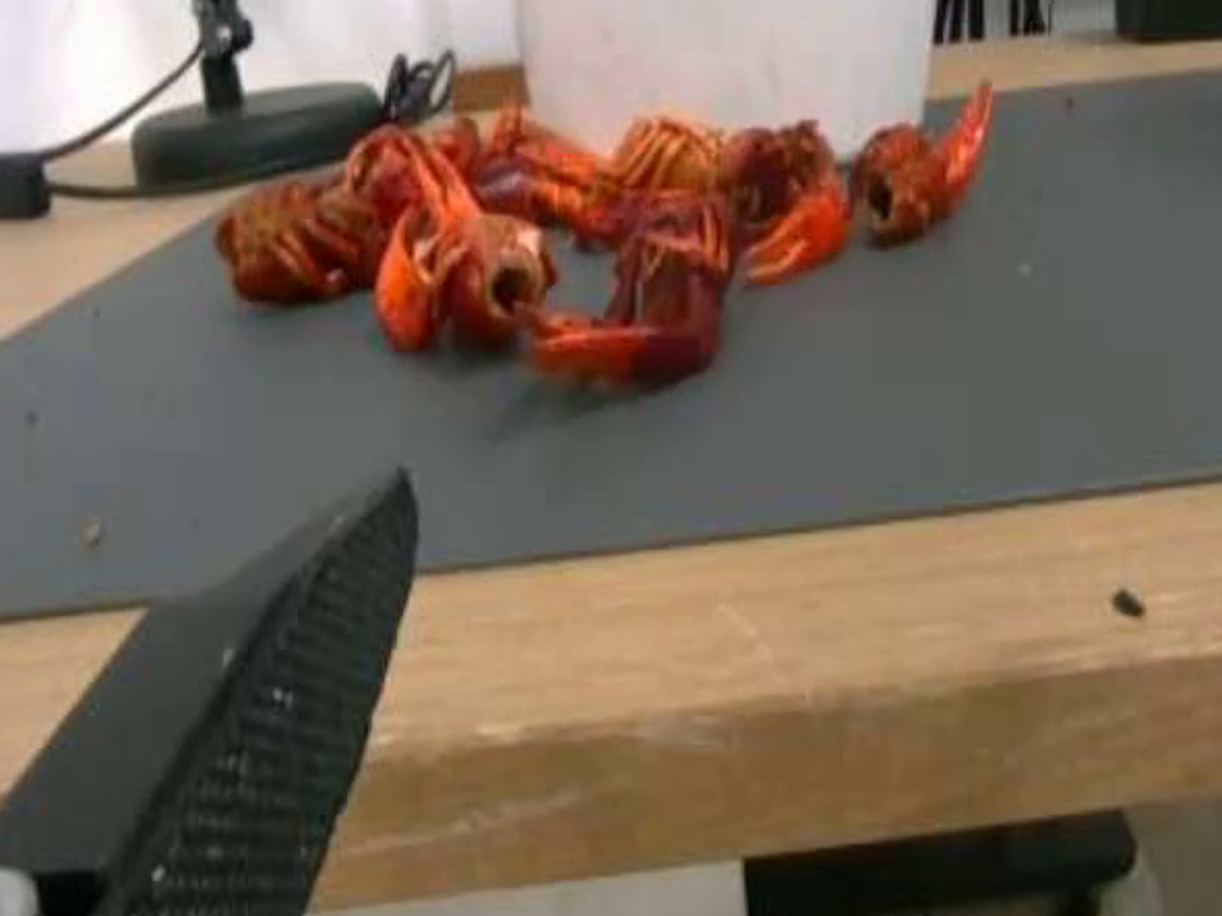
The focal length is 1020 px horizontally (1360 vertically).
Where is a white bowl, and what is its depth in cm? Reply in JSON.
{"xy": [741, 3], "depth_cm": 39.1}
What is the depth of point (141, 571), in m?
0.20
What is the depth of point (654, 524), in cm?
19.7
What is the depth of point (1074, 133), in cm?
45.4
